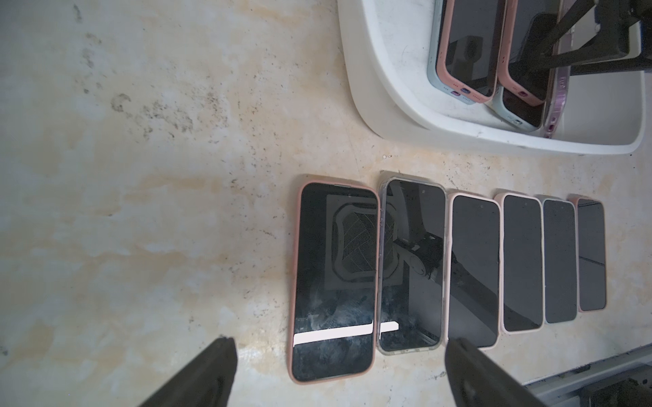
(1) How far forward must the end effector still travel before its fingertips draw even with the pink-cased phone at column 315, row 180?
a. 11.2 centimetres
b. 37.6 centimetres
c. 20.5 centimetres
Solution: a
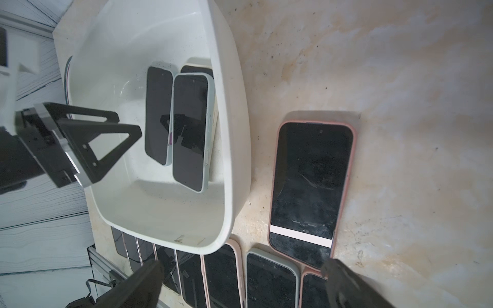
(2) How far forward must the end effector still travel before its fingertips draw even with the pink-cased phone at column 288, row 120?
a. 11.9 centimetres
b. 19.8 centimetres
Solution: a
